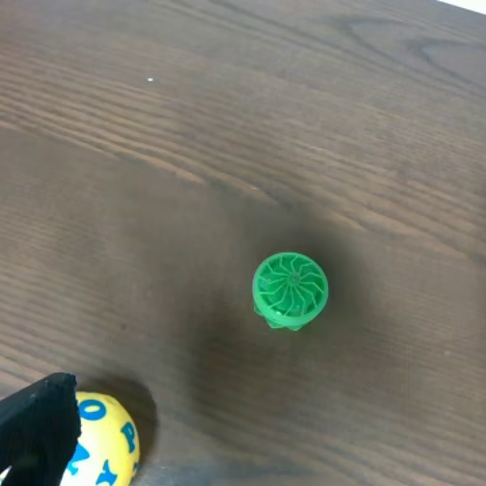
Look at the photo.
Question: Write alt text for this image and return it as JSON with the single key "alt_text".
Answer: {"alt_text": "Small green plastic object with curved ridges on a brown wood-grain surface, with a yellow and white rounded item and a black gripper part in the lower left corner"}

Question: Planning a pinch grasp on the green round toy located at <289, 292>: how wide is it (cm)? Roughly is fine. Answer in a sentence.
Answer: I'd say 5 centimetres.

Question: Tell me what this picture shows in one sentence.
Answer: A small round green plastic object sits on a dark wooden surface, with a yellow and white ball-like item with blue markings and a black gripper part at the lower left.

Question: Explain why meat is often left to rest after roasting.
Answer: Resting lets the juices settle back through the meat, so less runs out when it is carved.

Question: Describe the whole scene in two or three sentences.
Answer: A brown surface with visible wood grain fills most of the view, and a round green plastic piece with curved ridges on top rests near the middle. At the lower left, a yellow and white rounded object with blue letters and shapes is partly in view beside a black gripper part. Soft shadows fall on the surface around the objects.

